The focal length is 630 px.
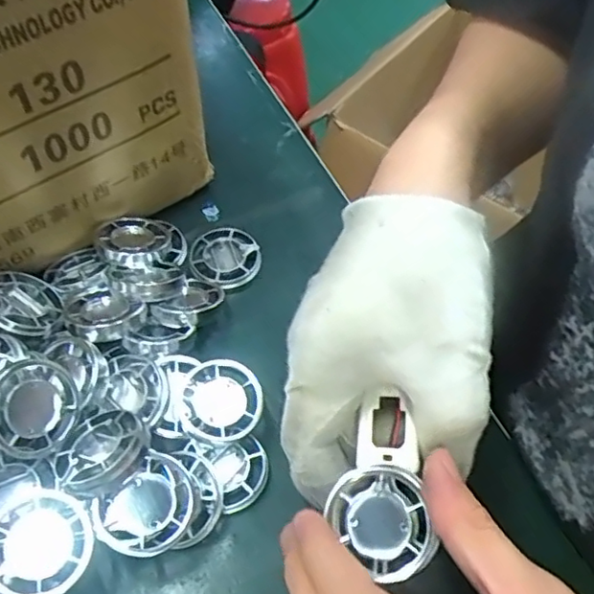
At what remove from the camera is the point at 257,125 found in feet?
1.42

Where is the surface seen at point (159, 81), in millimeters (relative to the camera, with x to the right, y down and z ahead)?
(-66, -103, 304)

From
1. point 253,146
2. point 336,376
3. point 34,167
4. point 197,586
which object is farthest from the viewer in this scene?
point 253,146

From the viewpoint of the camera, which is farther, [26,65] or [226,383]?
[226,383]

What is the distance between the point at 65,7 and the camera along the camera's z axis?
25.0 centimetres

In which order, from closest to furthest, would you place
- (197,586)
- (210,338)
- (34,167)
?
(197,586) < (34,167) < (210,338)

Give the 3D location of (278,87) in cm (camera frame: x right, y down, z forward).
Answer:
(-3.5, -38.7, 117.3)

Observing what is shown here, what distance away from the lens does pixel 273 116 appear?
0.44m

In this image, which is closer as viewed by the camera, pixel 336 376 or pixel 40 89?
pixel 336 376

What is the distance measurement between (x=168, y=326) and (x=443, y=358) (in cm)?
14.7

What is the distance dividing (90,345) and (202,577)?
0.370 ft

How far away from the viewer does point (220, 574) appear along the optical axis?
26.5cm

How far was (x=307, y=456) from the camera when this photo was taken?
0.804 ft

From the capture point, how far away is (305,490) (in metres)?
0.25

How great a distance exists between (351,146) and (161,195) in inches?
25.22

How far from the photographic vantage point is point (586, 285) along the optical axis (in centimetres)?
25.6

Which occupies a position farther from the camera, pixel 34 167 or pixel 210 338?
pixel 210 338

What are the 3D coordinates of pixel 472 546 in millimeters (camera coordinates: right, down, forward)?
(58, 83, 210)

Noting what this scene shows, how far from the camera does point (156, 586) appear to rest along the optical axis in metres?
0.26

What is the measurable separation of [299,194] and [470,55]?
0.12m

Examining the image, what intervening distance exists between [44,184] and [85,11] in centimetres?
8.2

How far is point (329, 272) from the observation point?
257mm

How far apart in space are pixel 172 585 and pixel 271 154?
0.856 ft
